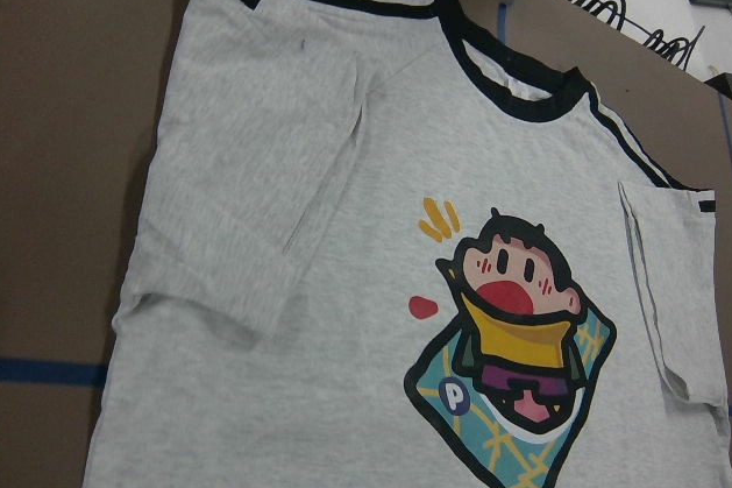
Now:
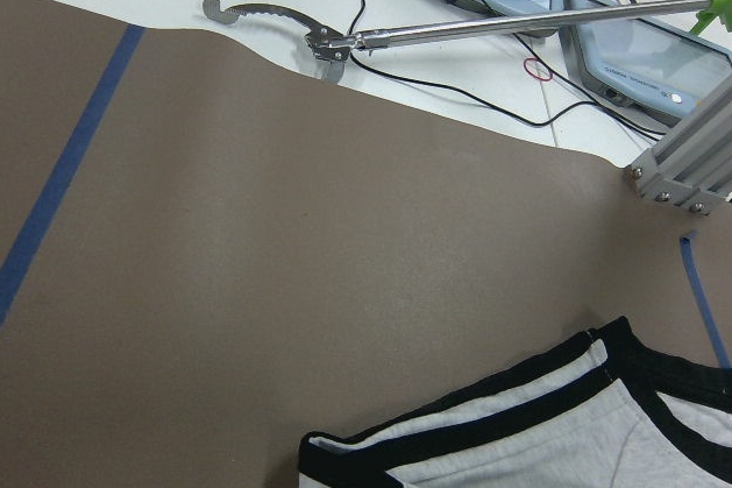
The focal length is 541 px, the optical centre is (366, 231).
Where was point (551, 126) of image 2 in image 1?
out of view
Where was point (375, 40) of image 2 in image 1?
out of view
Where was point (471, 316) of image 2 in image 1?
out of view
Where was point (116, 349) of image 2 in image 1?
out of view
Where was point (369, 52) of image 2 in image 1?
out of view
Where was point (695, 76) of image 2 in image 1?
out of view
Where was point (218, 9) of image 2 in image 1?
out of view
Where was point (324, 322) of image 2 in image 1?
out of view
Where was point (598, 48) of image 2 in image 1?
out of view
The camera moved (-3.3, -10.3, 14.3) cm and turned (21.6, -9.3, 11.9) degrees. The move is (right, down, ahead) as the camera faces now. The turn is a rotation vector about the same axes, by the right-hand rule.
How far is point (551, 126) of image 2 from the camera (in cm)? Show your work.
Same point in image 1: out of view, so can't triangulate
Estimated depth: about 62.1 cm
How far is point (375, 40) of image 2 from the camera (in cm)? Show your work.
Same point in image 1: out of view, so can't triangulate
Estimated depth: about 55.0 cm
